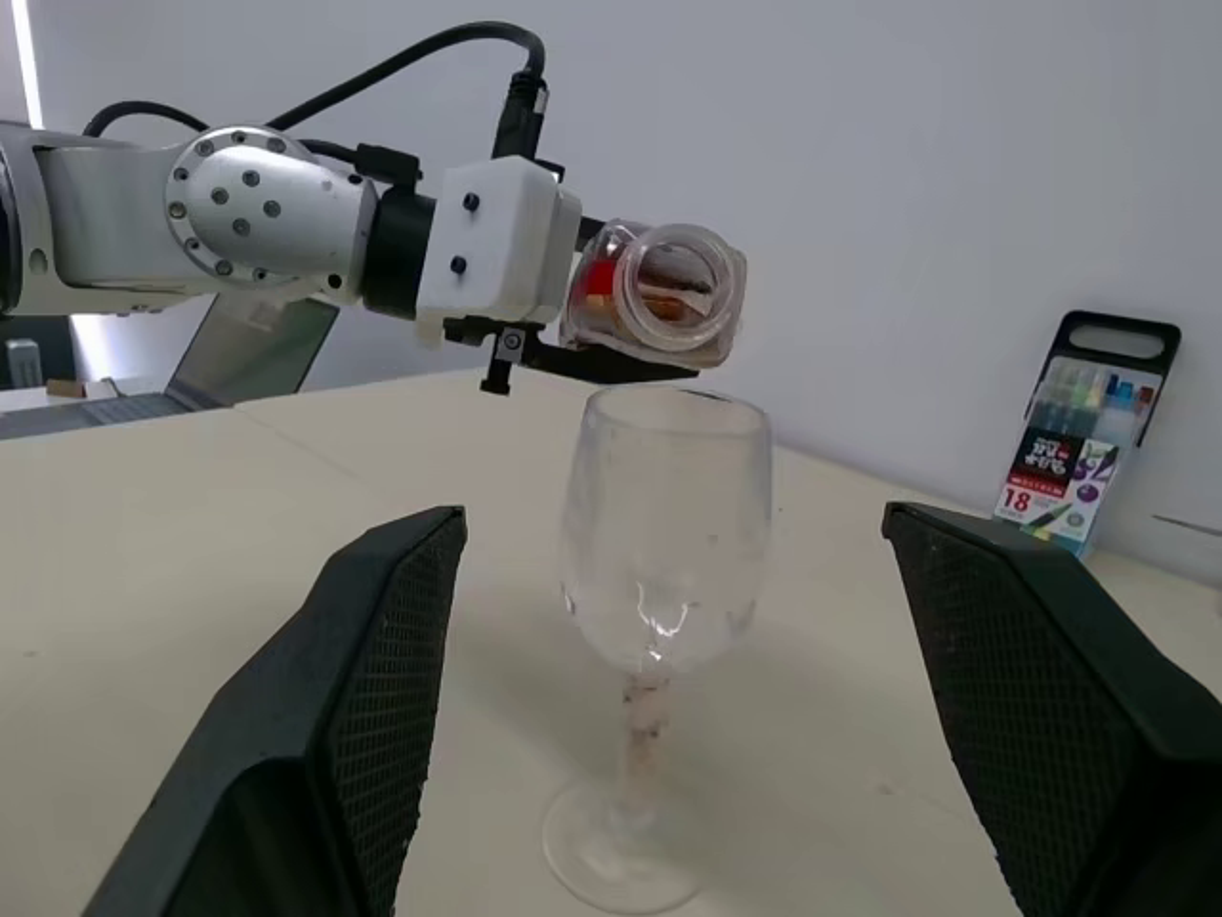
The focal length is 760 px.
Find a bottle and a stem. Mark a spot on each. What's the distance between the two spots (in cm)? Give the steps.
Bottle: pixel (655, 291), depth ≈ 24.2 cm
Stem: pixel (646, 696), depth ≈ 24.7 cm
Gap in the image plane ≈ 13.2 cm
Depth gap = 24.7 - 24.2 = 0.5 cm
Total distance = √(gap in the image plane² + depth gap²) = √(13.2² + 0.5²) = 13.2 cm
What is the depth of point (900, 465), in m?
0.682
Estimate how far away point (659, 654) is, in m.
0.218
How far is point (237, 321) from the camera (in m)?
0.947
